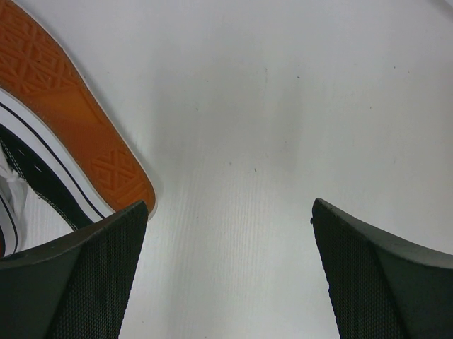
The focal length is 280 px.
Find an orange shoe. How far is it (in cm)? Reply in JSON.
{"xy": [61, 144], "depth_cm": 19.9}
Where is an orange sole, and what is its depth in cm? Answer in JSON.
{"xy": [38, 74], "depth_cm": 20.9}
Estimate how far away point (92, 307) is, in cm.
9.1
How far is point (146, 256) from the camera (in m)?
0.28
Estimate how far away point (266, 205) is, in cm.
30.6
